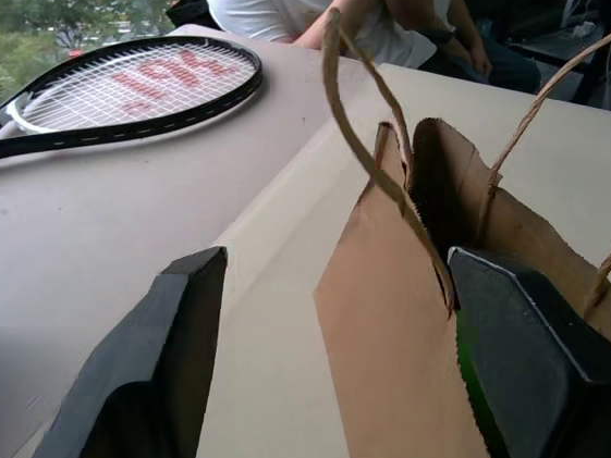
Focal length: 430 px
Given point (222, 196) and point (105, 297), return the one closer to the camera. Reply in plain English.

Point (105, 297) is nearer the lens.

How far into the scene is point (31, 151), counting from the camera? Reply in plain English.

Looks like 408 millimetres.

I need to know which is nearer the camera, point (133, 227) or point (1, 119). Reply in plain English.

That's point (133, 227).

